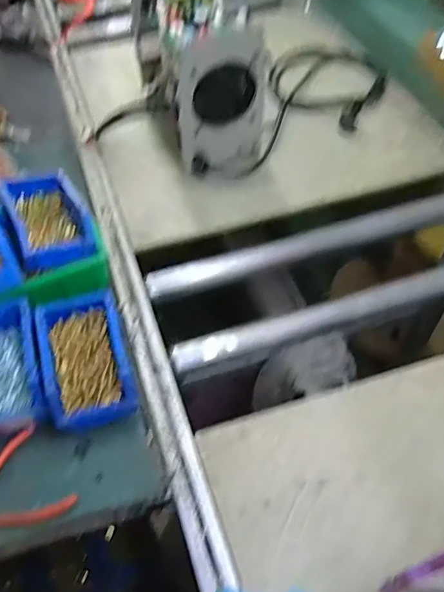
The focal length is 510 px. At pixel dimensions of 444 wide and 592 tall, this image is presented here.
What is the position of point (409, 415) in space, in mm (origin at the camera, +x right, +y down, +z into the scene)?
(244, 156, 657)

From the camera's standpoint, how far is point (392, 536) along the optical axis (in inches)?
22.04

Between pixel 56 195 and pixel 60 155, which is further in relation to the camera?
pixel 60 155

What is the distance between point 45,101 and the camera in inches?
46.09

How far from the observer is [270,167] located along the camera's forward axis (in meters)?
0.999

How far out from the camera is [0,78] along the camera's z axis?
123.8 cm

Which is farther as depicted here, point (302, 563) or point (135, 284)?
point (135, 284)

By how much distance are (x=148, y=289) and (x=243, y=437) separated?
1.007 feet

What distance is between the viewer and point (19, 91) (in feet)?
3.930

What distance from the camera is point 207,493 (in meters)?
0.599

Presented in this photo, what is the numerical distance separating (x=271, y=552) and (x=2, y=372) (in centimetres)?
41.3

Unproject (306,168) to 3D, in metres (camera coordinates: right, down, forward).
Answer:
(0.158, -0.237, 0.990)

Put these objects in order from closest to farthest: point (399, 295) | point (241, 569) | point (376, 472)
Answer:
1. point (241, 569)
2. point (376, 472)
3. point (399, 295)

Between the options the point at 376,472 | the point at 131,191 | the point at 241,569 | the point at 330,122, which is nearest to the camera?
the point at 241,569

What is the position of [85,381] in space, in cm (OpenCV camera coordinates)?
(-17.2, 10.7, 62.7)

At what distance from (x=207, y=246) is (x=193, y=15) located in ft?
1.261

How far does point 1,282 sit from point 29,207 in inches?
5.71

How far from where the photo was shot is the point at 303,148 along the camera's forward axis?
1.019 m

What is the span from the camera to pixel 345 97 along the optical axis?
3.634 feet

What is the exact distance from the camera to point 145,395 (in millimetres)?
671

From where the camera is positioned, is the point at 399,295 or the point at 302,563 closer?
the point at 302,563

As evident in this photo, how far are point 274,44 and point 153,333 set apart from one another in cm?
77.1

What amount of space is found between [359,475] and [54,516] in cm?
36.4
